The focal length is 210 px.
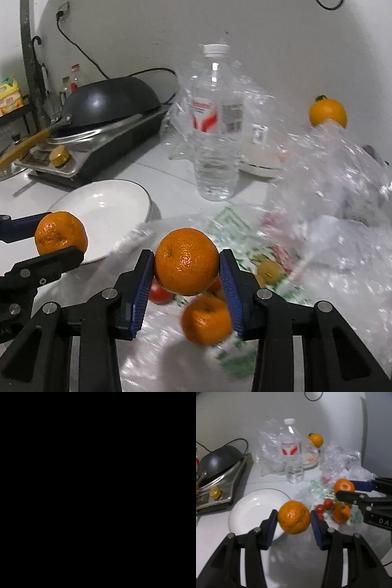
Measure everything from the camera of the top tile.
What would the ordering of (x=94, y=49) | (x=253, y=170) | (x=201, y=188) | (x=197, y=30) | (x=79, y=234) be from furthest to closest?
(x=94, y=49)
(x=197, y=30)
(x=253, y=170)
(x=201, y=188)
(x=79, y=234)

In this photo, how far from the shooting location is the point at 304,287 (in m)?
0.179

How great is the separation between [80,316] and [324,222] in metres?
0.218

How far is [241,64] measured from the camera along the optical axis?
0.474m

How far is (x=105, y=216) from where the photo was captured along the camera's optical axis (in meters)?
0.292

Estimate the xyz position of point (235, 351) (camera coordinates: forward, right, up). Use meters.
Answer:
(0.143, 0.037, -0.136)

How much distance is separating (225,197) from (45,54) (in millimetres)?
1169

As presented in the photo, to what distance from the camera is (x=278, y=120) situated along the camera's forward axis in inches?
12.54

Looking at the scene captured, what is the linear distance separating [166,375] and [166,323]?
5.5 centimetres

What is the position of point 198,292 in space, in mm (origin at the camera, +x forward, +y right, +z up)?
(106, 2, -53)

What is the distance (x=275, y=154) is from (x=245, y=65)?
318 mm

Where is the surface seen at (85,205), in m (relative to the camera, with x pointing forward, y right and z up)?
(0.308, -0.182, -0.015)

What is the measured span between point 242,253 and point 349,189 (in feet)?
0.458

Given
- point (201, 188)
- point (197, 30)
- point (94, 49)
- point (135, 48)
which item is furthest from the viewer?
point (94, 49)

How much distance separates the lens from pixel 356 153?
0.160 meters

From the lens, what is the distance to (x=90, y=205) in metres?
0.311

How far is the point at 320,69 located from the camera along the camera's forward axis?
0.386 m

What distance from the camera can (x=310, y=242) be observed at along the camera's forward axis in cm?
17.8

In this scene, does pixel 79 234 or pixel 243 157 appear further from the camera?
pixel 243 157

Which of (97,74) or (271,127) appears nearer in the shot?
(271,127)

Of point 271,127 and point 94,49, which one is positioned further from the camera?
point 94,49

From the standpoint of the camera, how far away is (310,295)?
173 mm

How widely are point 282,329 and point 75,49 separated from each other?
104.5 cm
